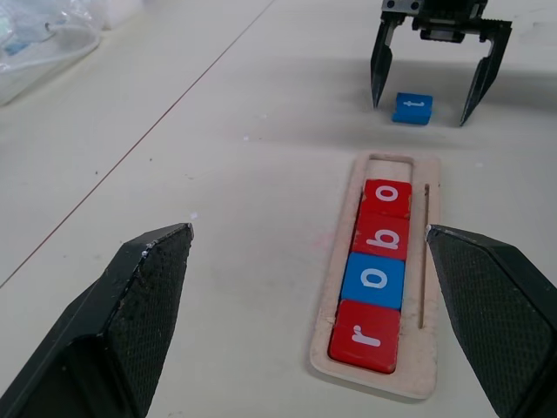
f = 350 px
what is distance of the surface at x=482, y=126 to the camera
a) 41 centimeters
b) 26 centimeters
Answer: b)
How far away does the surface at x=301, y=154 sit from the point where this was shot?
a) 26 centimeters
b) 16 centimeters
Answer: a)
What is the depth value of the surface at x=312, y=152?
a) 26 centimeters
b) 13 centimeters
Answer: a)
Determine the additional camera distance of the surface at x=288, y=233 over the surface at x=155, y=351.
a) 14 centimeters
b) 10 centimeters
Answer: a)
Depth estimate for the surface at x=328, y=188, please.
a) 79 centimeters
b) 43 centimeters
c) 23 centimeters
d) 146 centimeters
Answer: c)
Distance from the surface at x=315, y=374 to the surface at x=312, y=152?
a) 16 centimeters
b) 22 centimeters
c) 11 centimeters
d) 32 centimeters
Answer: a)
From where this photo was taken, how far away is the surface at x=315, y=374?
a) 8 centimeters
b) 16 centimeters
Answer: b)
